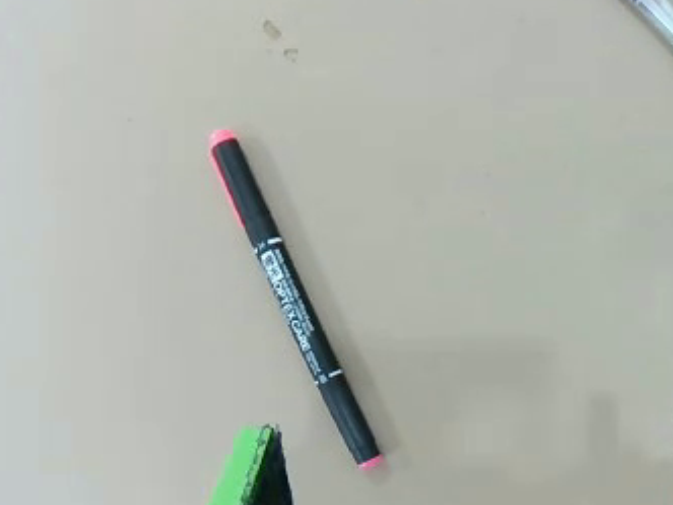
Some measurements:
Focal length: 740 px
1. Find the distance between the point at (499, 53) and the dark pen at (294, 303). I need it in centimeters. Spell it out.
eleven centimetres
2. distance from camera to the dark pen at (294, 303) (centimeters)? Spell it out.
twenty-five centimetres
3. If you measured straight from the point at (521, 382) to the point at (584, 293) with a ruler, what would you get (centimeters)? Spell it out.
four centimetres
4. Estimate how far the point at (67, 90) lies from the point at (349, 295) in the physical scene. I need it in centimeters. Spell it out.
sixteen centimetres
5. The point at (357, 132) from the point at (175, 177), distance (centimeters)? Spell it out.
eight centimetres
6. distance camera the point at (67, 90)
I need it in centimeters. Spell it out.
thirty-one centimetres
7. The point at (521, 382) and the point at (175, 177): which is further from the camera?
the point at (175, 177)
